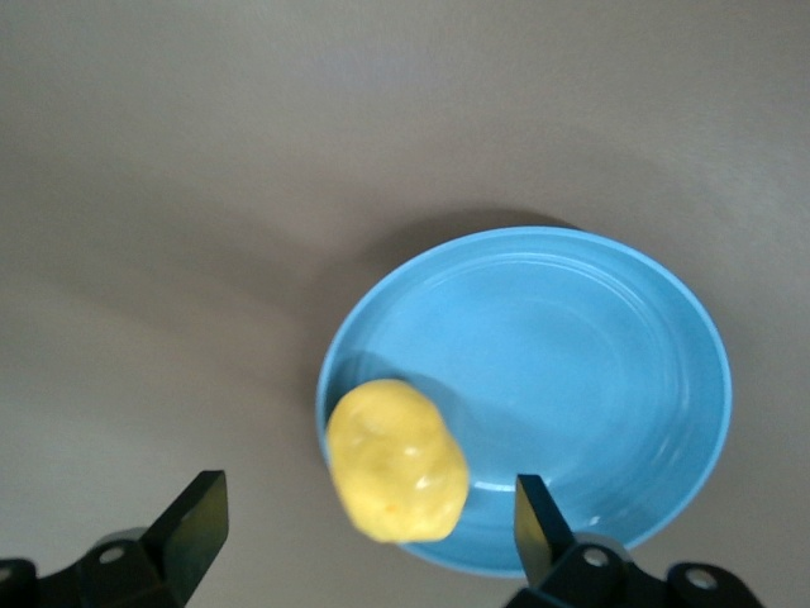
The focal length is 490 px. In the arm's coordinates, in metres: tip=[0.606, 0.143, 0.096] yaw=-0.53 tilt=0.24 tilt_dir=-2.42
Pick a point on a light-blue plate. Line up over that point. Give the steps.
Light-blue plate: at (570, 367)
Spot straight below the gripper: (392, 392)
Error right in the picture ≈ 0.087 m
Error up in the picture ≈ -0.002 m
Picture right, in the arm's axes = (cos(yaw), sin(yaw)) = (cos(-0.53), sin(-0.53)) = (0.863, -0.506)
Picture up, in the arm's axes = (-sin(yaw), cos(yaw)) = (0.506, 0.863)
Move = error right · picture right + error up · picture up = 0.087 · (0.863, -0.506) + (-0.002) · (0.506, 0.863) = (0.074, -0.046) m
New position = tip + move = (0.606, 0.143) + (0.074, -0.046) = (0.680, 0.097) m
Distance to move = √(0.074² + (-0.046)²) = 0.087 m
Lined up already (within 0.02 m)? 0.087 ≥ 0.02, so no
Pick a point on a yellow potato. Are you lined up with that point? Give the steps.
Yellow potato: at (396, 459)
Spot straight below the gripper: (392, 392)
Error right in the picture ≈ 0.002 m
Error up in the picture ≈ -0.025 m
Picture right, in the arm's axes = (cos(yaw), sin(yaw)) = (cos(-0.53), sin(-0.53)) = (0.863, -0.506)
Picture up, in the arm's axes = (-sin(yaw), cos(yaw)) = (0.506, 0.863)
Move = error right · picture right + error up · picture up = 0.002 · (0.863, -0.506) + (-0.025) · (0.506, 0.863) = (-0.011, -0.023) m
New position = tip + move = (0.606, 0.143) + (-0.011, -0.023) = (0.595, 0.120) m
Distance to move = √((-0.011)² + (-0.023)²) = 0.025 m
Lined up (within 0.02 m)? 0.025 ≥ 0.02, so no
